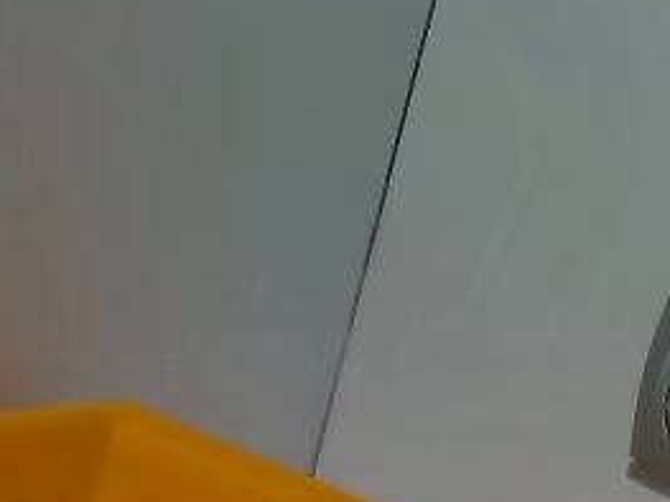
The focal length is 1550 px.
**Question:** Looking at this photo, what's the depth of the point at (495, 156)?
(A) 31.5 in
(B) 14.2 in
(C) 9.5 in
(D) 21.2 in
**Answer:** A

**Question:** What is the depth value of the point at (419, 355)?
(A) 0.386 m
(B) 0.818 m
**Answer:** B

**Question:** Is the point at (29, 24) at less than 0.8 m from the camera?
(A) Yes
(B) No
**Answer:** A

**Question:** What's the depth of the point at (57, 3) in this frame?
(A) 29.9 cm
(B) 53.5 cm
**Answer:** B

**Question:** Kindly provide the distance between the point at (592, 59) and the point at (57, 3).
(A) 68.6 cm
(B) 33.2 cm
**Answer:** B

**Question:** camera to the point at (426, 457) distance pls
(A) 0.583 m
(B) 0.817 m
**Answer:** B

